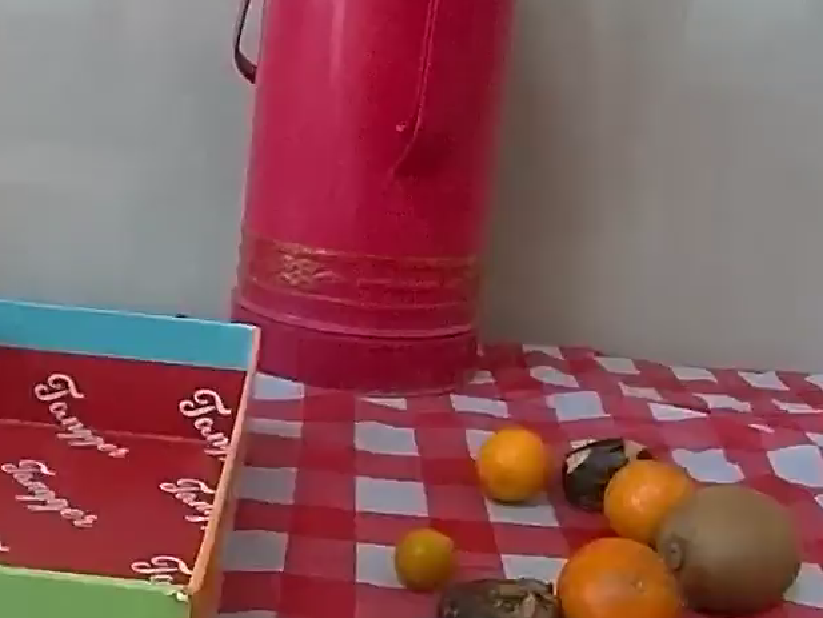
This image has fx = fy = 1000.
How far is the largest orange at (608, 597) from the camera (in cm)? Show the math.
True size ≈ 3.8 cm
Endpoints: (562, 614), (672, 576)
Apparent size = √((672 − 562)² + (614 − 576)²) = 116 px
Depth = focal length × true size / apparent size = 1000 × 3.8 / 116 = 32.8 cm
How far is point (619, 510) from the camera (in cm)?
39.8
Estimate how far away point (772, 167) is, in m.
0.679
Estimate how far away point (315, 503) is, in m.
0.418
